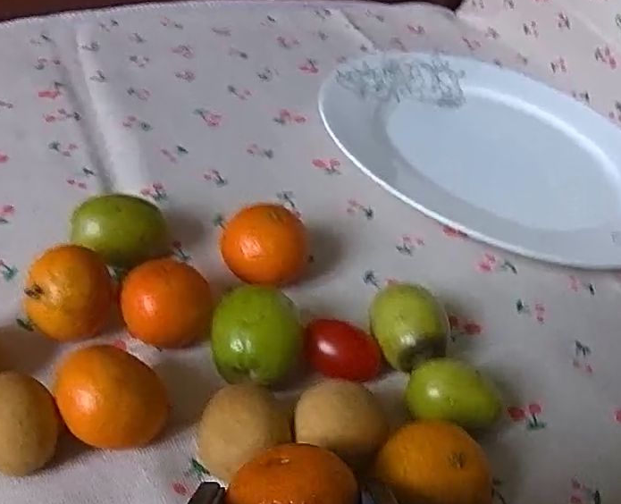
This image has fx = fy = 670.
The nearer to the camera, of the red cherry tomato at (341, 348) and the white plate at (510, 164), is the red cherry tomato.
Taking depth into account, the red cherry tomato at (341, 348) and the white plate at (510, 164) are 181 mm apart.
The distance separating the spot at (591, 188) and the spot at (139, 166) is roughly 234 mm.
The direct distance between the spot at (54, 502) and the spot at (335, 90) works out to 255 mm.
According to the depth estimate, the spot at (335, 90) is 349 mm from the camera.
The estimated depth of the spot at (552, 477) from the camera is 196 mm.
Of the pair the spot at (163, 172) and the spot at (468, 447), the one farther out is the spot at (163, 172).
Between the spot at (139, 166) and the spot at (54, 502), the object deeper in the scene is the spot at (139, 166).
